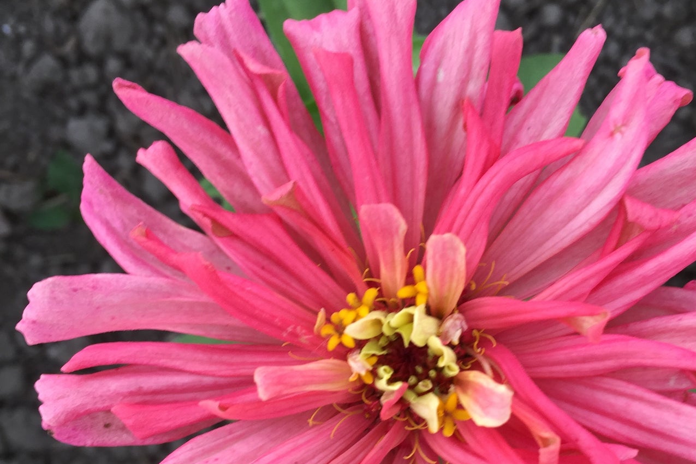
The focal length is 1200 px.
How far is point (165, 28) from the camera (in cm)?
25.9
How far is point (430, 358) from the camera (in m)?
0.161
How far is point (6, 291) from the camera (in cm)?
26.1
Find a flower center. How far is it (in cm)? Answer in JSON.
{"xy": [404, 354], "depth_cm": 16.2}
